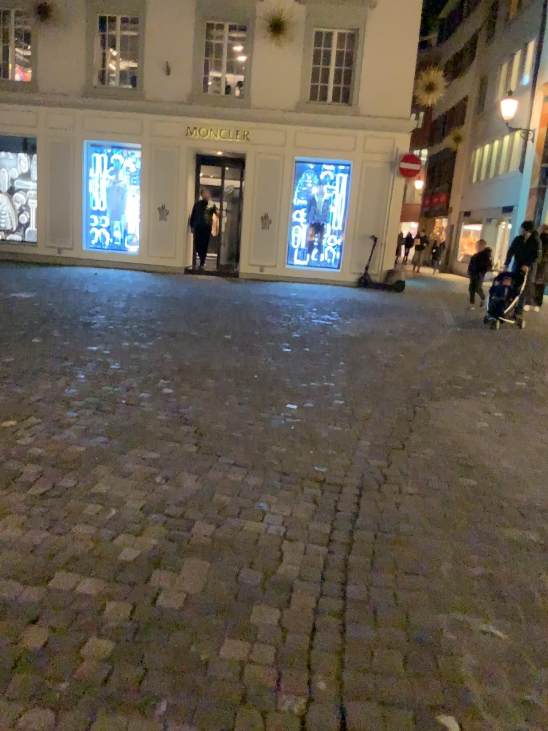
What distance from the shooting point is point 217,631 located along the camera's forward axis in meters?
1.97

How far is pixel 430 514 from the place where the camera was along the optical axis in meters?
2.89

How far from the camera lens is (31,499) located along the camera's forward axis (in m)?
2.69

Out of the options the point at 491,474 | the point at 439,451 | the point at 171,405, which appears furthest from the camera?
the point at 171,405

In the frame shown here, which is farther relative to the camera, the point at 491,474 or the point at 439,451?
the point at 439,451

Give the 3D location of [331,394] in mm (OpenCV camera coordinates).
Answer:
(466, 293, 4816)

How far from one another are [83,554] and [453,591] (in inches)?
55.8

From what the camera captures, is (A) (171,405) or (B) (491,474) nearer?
(B) (491,474)

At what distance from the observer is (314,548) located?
8.23 feet

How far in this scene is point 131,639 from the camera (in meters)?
1.89

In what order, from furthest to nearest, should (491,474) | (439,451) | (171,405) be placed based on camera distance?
(171,405)
(439,451)
(491,474)

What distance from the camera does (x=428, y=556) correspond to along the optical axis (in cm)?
250

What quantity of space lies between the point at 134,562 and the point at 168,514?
412mm

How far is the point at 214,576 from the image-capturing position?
2.25 metres

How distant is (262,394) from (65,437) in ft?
5.37

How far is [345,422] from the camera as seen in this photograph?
164 inches

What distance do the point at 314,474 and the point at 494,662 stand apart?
1492mm

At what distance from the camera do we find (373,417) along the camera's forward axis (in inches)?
171

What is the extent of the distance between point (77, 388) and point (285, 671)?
2.95 m

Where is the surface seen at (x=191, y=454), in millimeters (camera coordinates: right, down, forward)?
(-460, 543, 3387)

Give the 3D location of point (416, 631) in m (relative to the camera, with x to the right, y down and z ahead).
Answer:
(0.48, 0.92, 2.02)

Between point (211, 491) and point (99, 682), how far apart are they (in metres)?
1.29

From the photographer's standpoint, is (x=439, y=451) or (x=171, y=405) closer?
(x=439, y=451)
